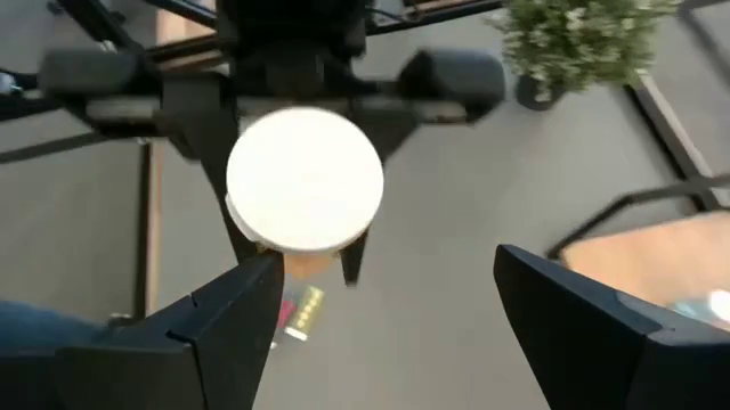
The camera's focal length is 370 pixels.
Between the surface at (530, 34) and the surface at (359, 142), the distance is 15.7 in.
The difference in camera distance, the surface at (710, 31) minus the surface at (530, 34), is 6.2 in.
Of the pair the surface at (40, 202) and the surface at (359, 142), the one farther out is the surface at (40, 202).
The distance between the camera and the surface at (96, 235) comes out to 21.4 in.
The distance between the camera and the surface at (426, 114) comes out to 6.9 in.
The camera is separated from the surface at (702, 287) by 15.4 in.
